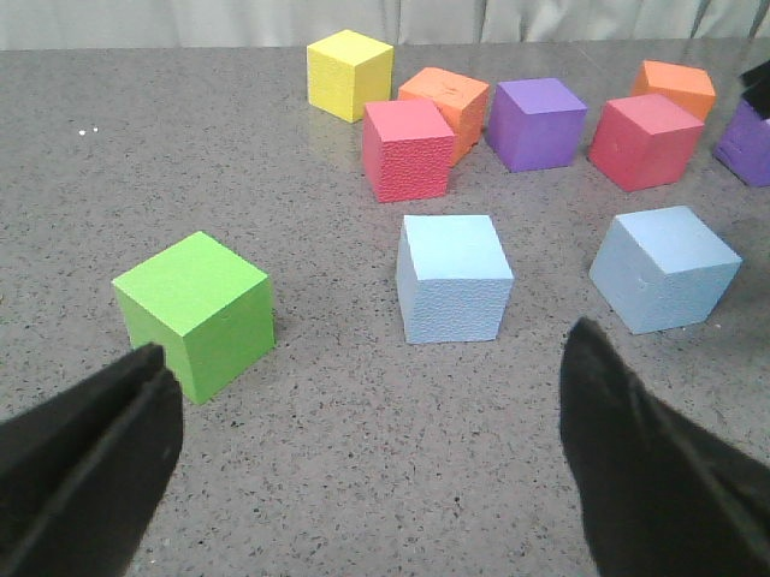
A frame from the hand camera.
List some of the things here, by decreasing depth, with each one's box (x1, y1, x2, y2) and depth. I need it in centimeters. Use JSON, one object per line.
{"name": "orange cube", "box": [630, 60, 716, 121], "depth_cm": 55.8}
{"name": "yellow cube", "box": [307, 30, 393, 123], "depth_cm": 55.0}
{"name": "purple cube", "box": [713, 99, 770, 186], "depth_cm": 54.9}
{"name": "orange cube", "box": [398, 67, 490, 166], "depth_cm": 50.9}
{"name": "purple cube", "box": [486, 78, 587, 172], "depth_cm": 50.8}
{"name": "red cube", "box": [590, 94, 704, 192], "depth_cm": 49.5}
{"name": "red cube", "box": [362, 99, 456, 202], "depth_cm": 46.0}
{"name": "light blue cube", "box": [590, 207, 742, 334], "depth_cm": 36.8}
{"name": "light blue cube", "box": [396, 215, 514, 344], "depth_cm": 34.7}
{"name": "green cube", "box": [113, 232, 274, 404], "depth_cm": 31.0}

